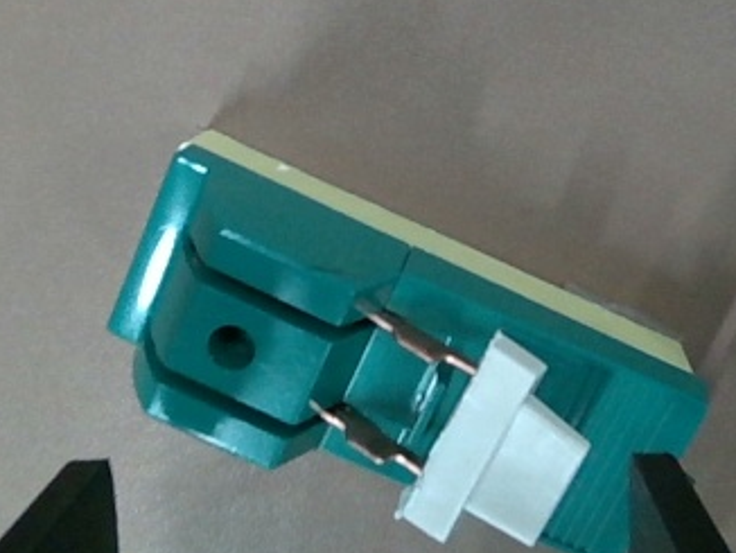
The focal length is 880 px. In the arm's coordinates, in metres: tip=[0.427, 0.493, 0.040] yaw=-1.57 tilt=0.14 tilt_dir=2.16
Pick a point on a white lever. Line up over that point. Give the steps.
White lever: at (495, 457)
Spot straight below the gripper: (375, 466)
Error right in the picture ≈ 0.023 m
Error up in the picture ≈ 0.005 m
Picture right, in the arm's axes = (cos(yaw), sin(yaw)) = (cos(-1.57), sin(-1.57)) = (0.001, -1.000)
Picture up, in the arm's axes = (-sin(yaw), cos(yaw)) = (1.000, 0.001)
Move = error right * picture right + error up * picture up = 0.023 * (0.001, -1.000) + 0.005 * (1.000, 0.001) = (0.005, -0.023) m
New position = tip + move = (0.427, 0.493) + (0.005, -0.023) = (0.432, 0.470) m
Distance to move = sqrt(0.005^2 + (-0.023)^2) = 0.024 m
Lined up to begin with (within 0.02 m)? 0.024 >= 0.02, so no
